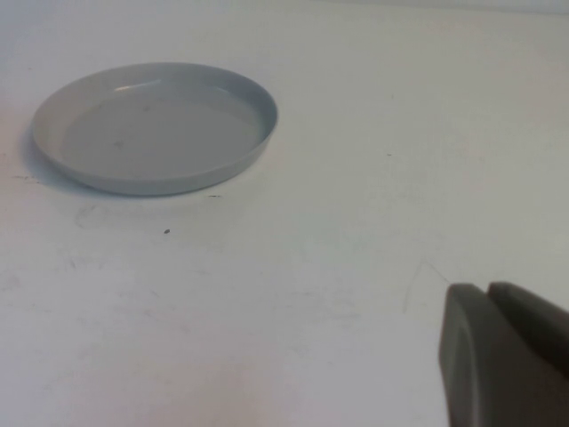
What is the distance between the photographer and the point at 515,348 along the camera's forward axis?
0.088m

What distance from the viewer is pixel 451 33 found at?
550 millimetres

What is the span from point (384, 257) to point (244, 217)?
0.283ft

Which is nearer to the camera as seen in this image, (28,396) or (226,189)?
(28,396)

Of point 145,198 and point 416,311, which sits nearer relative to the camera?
point 416,311

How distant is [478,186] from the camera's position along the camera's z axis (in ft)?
1.174

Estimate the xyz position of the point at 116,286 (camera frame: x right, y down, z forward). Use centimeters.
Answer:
(-8.3, 3.5, 28.0)

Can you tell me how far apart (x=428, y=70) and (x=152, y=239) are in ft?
1.017

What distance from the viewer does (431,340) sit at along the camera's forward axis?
0.262m

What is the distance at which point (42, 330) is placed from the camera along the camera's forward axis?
25.7 centimetres

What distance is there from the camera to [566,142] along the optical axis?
1.320 feet

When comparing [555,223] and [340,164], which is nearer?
[555,223]

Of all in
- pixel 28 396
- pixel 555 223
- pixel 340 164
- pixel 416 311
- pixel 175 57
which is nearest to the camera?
pixel 28 396

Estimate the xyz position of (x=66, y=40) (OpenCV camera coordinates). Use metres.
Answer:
(-0.199, -0.170, 0.511)

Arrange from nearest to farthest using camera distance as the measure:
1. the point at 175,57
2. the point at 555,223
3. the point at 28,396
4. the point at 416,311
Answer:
the point at 28,396 → the point at 416,311 → the point at 555,223 → the point at 175,57

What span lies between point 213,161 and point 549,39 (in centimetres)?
39.8

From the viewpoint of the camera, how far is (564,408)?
7.0 centimetres

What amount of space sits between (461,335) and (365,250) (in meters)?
0.215

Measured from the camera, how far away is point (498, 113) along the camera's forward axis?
432 mm

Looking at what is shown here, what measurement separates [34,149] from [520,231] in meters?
0.322

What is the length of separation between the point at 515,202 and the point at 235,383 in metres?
0.219

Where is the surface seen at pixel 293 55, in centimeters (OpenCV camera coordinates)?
(1.6, -15.3, 50.1)

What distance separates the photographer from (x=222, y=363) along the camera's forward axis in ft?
0.809
